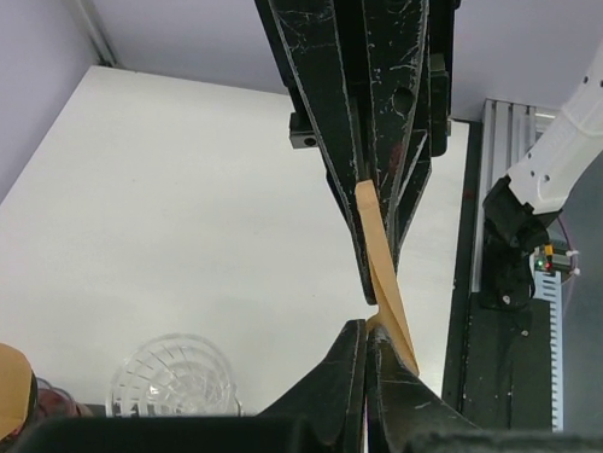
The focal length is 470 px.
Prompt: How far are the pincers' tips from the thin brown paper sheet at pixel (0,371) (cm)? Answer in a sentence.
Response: Distance from the claw tips to the thin brown paper sheet at pixel (0,371) is estimated at 37.7cm.

